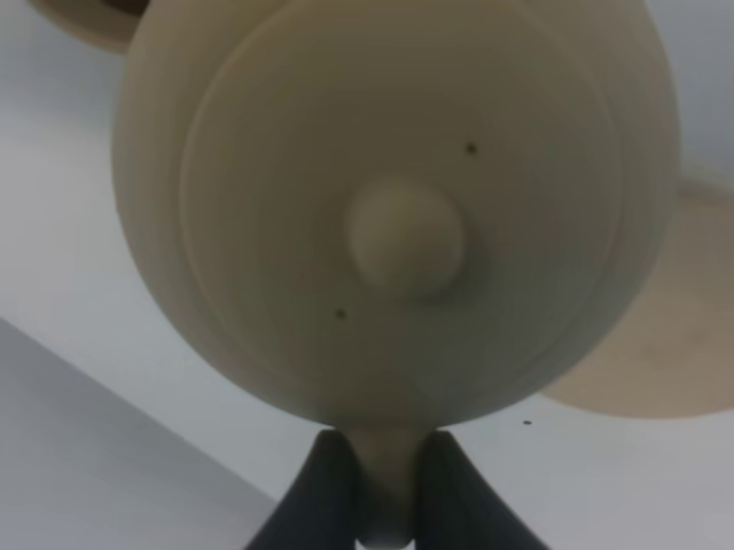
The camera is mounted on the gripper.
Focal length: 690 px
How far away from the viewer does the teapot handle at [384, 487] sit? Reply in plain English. The distance between the lens and the teapot handle at [384, 487] is 107 millimetres.
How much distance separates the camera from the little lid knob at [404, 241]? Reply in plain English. The camera sees the little lid knob at [404, 241] at a depth of 90 millimetres.
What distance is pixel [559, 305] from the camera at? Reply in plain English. Measured from the camera, pixel [559, 305] is 100 millimetres away.
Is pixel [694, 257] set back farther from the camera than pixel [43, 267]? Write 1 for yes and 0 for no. 0
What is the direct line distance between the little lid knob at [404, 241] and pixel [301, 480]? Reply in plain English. The little lid knob at [404, 241] and pixel [301, 480] sit about 38 millimetres from each other.
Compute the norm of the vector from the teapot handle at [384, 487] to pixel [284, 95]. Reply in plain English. The 3D distance between the teapot handle at [384, 487] and pixel [284, 95] comes to 59 millimetres.
